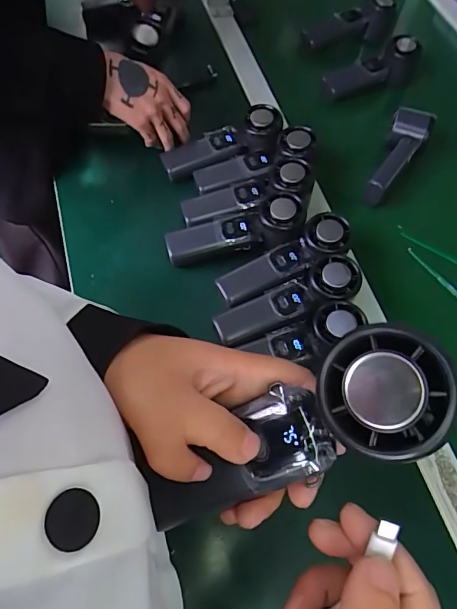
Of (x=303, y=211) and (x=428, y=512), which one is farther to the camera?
(x=303, y=211)

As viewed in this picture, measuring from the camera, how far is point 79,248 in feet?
1.73

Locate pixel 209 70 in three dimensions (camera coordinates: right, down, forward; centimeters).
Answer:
(-3.1, -38.1, 70.6)

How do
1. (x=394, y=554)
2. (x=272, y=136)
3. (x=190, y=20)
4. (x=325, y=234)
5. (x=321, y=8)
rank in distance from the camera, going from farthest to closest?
(x=321, y=8)
(x=190, y=20)
(x=272, y=136)
(x=325, y=234)
(x=394, y=554)

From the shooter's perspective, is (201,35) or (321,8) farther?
(321,8)

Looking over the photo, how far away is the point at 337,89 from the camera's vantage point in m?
0.68

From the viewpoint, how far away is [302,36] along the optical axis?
2.454 feet

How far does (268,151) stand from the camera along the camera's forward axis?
562mm

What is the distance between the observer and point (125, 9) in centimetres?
69.1

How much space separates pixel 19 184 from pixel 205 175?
0.768 ft

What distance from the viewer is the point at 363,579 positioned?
0.16 meters

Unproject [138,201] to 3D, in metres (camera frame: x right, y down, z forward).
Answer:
(-0.118, -0.135, 0.570)

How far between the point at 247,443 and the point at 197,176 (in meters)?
0.43

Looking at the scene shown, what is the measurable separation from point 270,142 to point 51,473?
0.51 meters

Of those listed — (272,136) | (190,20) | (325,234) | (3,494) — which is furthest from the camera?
(190,20)

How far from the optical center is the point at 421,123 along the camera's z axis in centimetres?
61.5

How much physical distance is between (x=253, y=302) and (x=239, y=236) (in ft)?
0.27

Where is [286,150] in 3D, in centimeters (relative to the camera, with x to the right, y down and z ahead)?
(7.3, -19.6, 55.2)

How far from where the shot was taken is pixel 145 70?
1.696ft

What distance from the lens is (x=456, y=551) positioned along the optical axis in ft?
1.32

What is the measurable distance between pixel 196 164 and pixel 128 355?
0.41m

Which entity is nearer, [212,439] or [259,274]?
[212,439]

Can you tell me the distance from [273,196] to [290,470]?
0.38m
